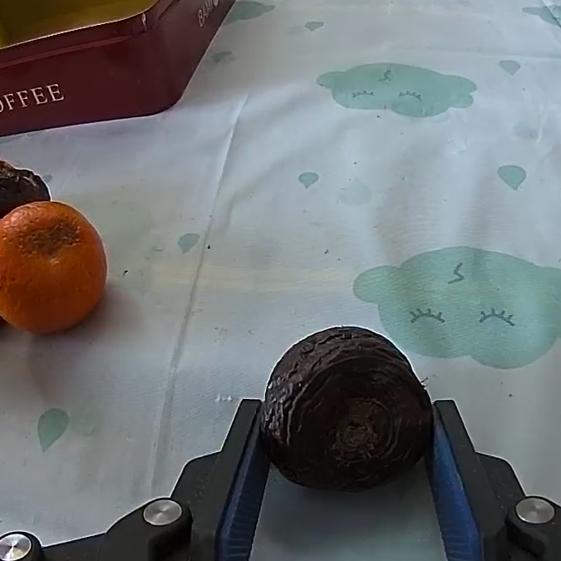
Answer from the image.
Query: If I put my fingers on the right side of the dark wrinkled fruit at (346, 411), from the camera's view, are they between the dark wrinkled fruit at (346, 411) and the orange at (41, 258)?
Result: no
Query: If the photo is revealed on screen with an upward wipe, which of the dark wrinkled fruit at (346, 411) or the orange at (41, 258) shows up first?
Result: the dark wrinkled fruit
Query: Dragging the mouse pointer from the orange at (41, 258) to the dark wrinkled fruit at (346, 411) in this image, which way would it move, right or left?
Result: right
